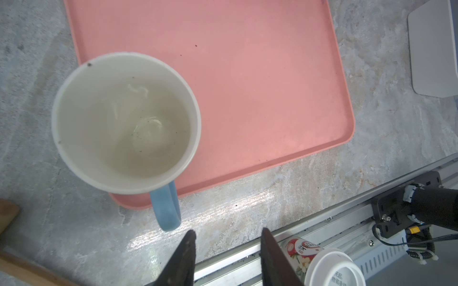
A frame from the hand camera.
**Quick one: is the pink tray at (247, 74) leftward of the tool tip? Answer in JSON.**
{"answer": false}

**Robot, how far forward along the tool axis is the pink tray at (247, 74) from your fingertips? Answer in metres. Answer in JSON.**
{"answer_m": 0.189}

